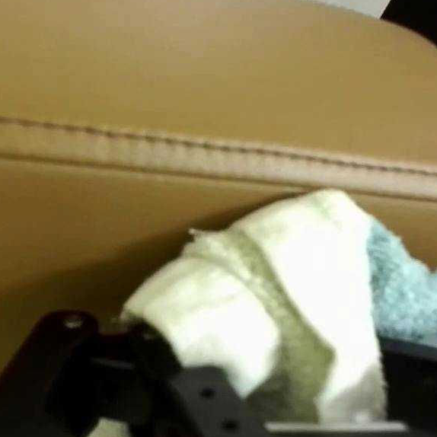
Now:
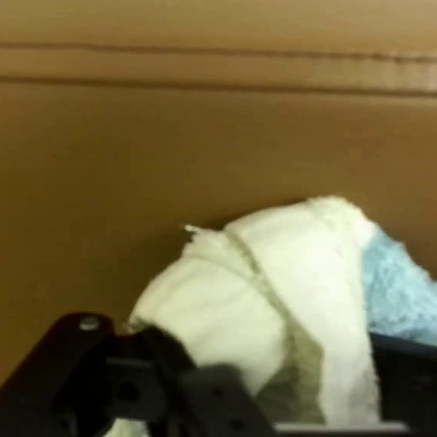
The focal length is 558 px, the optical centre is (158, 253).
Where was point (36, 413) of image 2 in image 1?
on the gripper
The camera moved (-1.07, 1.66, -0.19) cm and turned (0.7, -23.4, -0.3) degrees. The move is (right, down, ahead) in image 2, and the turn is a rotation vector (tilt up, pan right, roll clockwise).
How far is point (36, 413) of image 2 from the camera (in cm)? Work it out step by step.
Match in image 1: it moves with the camera, so can't triangulate
Depth by eye ≈ 10.1 cm
